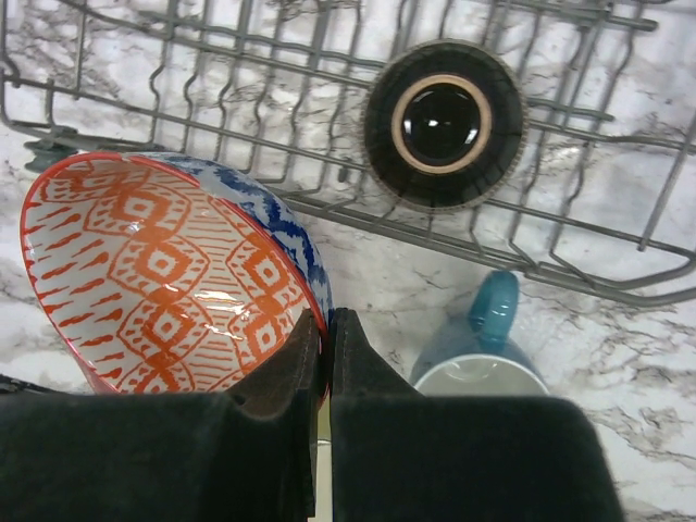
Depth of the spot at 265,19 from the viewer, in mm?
311 mm.

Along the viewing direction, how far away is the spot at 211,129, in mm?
327 mm.

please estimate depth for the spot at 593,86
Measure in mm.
279 mm.

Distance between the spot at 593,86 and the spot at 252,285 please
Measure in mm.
256 mm.

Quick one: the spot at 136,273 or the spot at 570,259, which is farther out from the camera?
The spot at 570,259.

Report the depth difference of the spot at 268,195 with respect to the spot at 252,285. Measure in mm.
-55 mm.

